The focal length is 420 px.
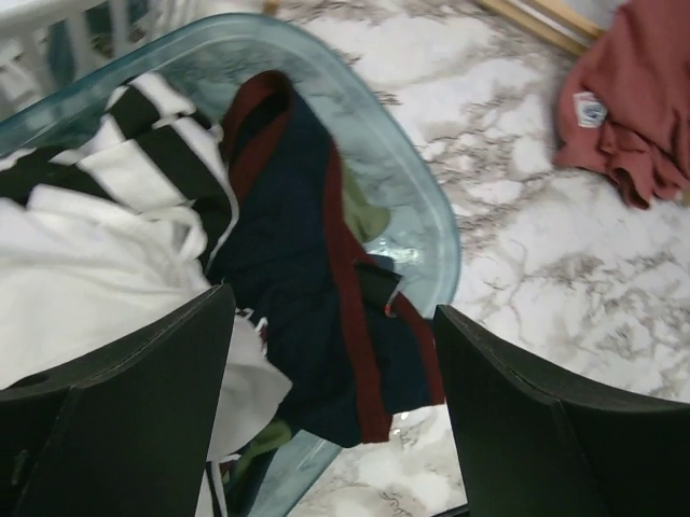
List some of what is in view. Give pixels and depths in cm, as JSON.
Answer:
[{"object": "black-and-white striped garment", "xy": [151, 163], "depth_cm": 16.3}, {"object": "teal basin", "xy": [431, 205], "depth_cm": 30.9}]

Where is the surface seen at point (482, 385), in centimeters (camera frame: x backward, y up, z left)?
(-9.6, -2.8, -3.1)

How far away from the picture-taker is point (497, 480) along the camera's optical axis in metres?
0.087

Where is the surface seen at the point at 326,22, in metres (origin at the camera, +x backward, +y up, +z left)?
(-0.386, 0.223, 0.020)

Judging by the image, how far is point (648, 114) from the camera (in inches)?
19.37

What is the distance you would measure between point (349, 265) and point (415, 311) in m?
0.056

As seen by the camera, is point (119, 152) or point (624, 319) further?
point (624, 319)

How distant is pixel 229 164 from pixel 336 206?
84 millimetres

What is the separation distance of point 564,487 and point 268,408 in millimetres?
145

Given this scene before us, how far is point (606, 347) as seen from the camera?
476mm

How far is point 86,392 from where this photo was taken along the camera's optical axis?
0.072 meters

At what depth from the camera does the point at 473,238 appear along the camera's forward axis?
1.381ft

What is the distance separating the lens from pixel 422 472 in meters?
0.363

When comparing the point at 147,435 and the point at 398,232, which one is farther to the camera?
the point at 398,232

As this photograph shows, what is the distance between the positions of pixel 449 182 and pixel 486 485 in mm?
355

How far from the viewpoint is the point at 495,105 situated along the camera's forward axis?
45.9 centimetres

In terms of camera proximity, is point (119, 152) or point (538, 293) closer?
point (119, 152)

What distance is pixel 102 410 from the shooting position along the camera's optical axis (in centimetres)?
7.4
